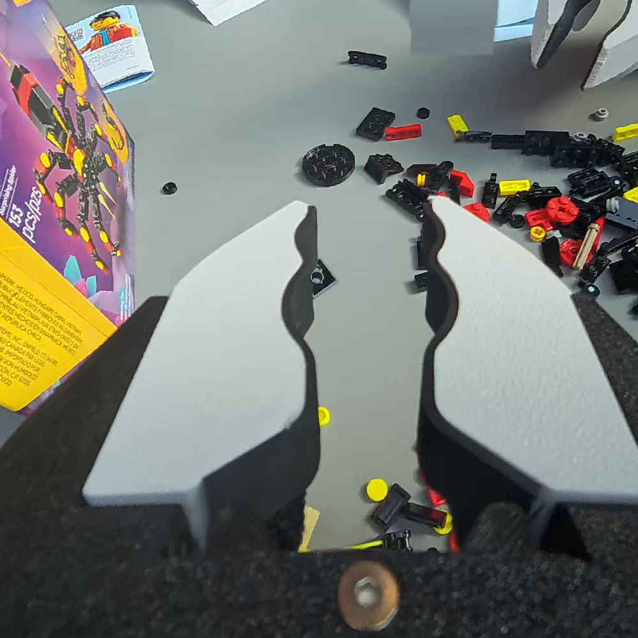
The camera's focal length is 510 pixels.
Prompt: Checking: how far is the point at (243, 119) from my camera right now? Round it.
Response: About 34 centimeters

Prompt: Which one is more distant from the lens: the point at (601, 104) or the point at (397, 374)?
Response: The point at (601, 104)

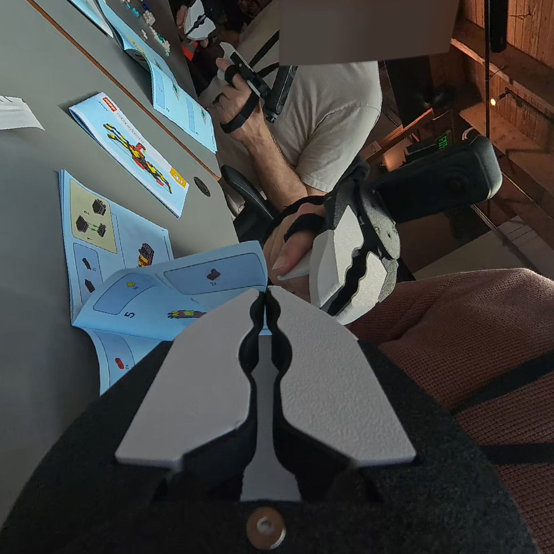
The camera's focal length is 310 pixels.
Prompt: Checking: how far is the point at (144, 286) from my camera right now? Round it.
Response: About 17 centimeters

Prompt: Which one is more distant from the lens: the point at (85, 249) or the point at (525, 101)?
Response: The point at (525, 101)

